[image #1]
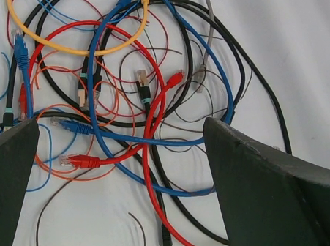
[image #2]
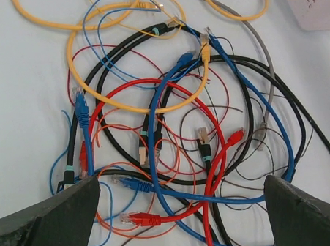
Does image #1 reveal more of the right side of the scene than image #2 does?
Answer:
yes
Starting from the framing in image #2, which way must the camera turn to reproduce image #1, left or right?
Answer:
right
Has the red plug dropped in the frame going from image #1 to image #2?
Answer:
yes
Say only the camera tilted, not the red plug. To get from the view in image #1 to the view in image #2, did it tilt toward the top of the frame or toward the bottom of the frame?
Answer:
toward the top of the frame
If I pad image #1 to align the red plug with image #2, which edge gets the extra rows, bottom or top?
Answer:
top
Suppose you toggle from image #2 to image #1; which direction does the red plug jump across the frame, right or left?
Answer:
left
